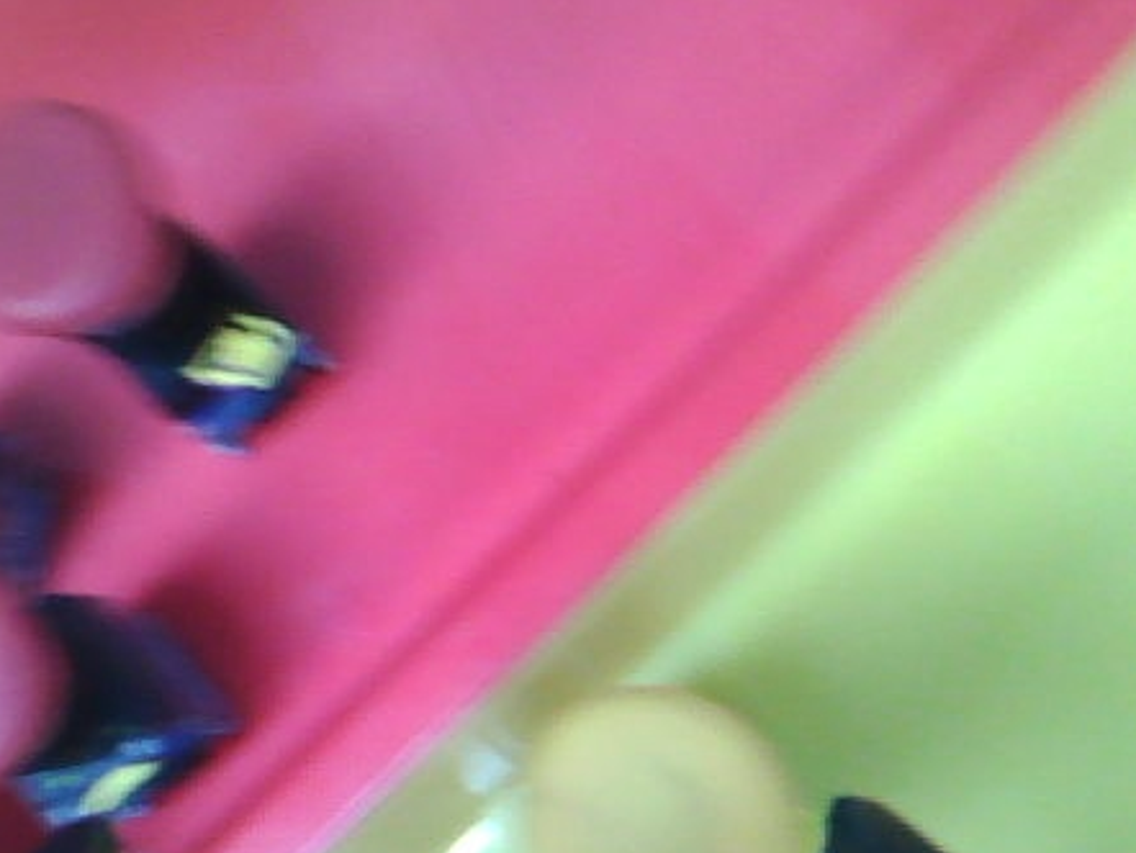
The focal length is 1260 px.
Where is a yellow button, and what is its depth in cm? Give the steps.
Position in the image: (661, 828)
Edge pixels: (525, 832), (800, 832)
Size in the image = 800 - 525 = 275 px
Real size ≈ 3.7 cm
Depth = focal length · real size / size in the image = 1260 · 3.7 / 275 = 17.0 cm
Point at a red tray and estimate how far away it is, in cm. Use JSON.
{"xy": [576, 211], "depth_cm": 26.4}
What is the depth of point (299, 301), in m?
0.275
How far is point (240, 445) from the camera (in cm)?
26.6
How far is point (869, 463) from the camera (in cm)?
24.6
